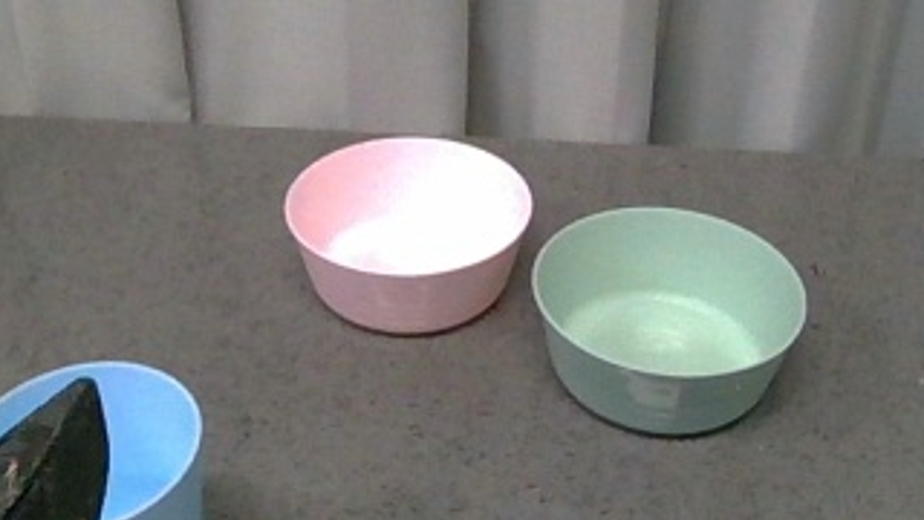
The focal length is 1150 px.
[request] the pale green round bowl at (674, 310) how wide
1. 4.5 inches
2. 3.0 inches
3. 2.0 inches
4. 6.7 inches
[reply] 1. 4.5 inches
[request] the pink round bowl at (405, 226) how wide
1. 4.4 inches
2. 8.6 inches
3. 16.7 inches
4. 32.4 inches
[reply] 1. 4.4 inches
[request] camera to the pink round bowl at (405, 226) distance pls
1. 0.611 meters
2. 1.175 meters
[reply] 1. 0.611 meters
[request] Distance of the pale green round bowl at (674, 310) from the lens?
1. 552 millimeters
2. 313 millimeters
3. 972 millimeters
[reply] 1. 552 millimeters
